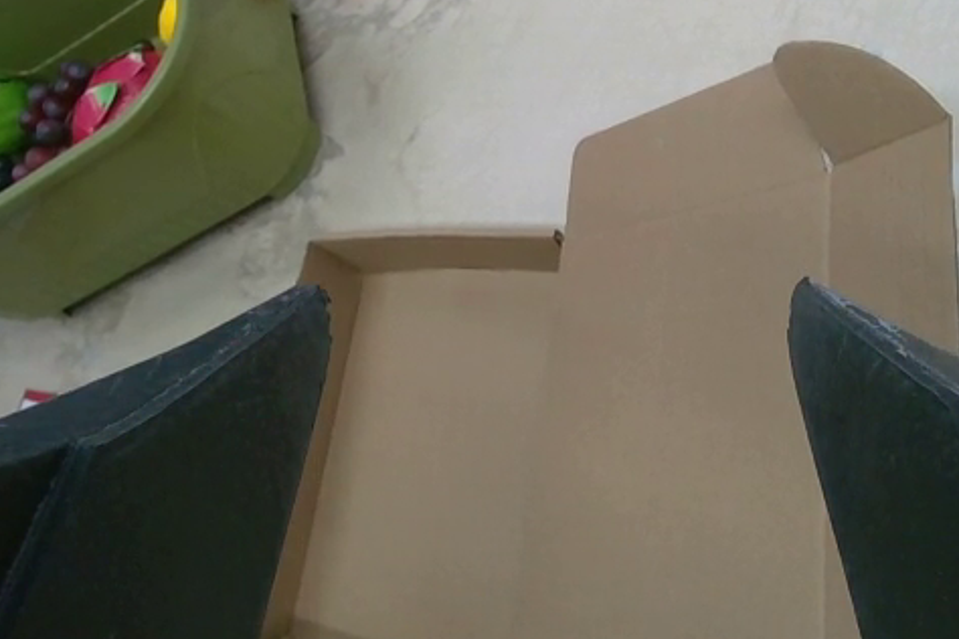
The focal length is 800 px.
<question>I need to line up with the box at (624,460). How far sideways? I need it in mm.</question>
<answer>Relative to the jaws, the side-to-side position of the box at (624,460) is 30 mm to the right.</answer>
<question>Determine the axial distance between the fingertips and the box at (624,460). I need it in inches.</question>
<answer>Moving straight along its axis, the tool tip reaches the level of the box at (624,460) after 2.5 in.</answer>
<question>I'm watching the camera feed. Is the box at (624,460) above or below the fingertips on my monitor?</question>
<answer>In the picture, the box at (624,460) is below the fingertips.</answer>
